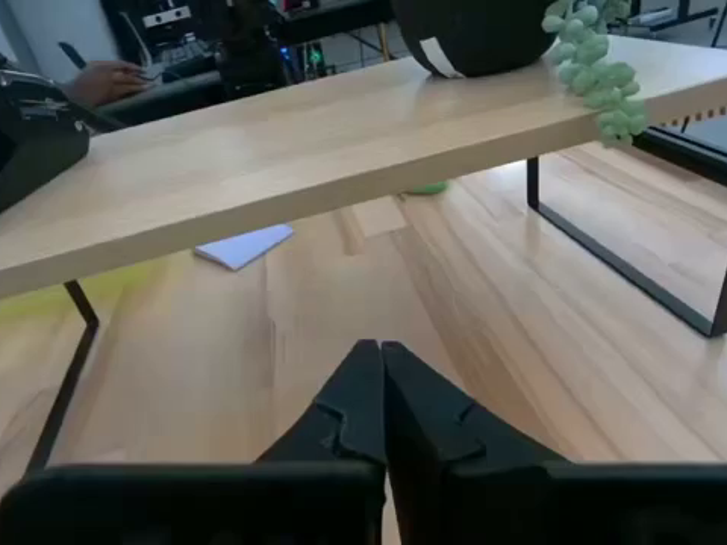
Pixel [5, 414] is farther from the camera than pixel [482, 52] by 6 cm.
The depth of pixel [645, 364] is 27 cm.
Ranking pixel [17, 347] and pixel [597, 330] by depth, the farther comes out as pixel [17, 347].
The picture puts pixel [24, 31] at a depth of 379 cm.
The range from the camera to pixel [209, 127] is 29 cm.
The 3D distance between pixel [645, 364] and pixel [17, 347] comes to 45 cm.
